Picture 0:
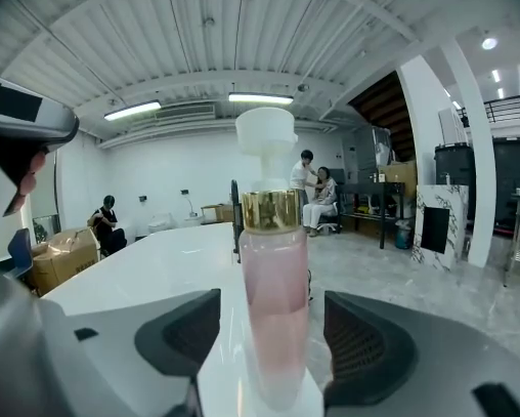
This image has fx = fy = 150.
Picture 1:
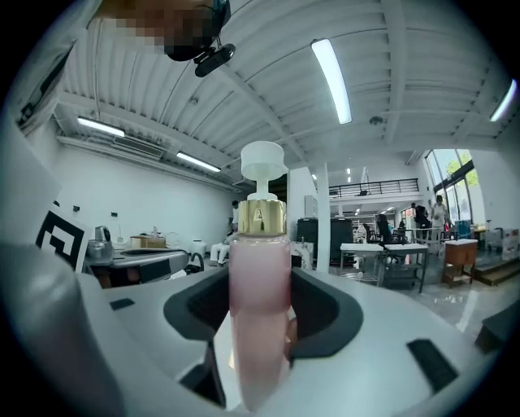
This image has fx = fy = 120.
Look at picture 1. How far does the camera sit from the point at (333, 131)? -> The distance between the lens and the point at (333, 131) is 2.03 m.
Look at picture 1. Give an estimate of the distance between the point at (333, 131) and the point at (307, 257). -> The point at (333, 131) and the point at (307, 257) are 2.51 m apart.
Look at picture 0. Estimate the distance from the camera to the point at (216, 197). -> The point at (216, 197) appears at a camera distance of 3.99 m.
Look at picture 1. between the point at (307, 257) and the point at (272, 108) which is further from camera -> Out of the point at (307, 257) and the point at (272, 108), the one further from the camera is the point at (307, 257).
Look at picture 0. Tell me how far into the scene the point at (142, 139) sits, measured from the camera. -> The point at (142, 139) lies at roughly 3.43 m from the camera.
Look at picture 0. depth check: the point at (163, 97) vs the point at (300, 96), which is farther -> Of the pair the point at (163, 97) and the point at (300, 96), the one farther out is the point at (300, 96).
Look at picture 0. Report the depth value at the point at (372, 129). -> The scene depth at the point at (372, 129) is 2.42 m.
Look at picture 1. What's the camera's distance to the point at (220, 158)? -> By my estimate, the point at (220, 158) is 3.08 m from the camera.
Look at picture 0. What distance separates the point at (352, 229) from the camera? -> The depth of the point at (352, 229) is 2.91 m.
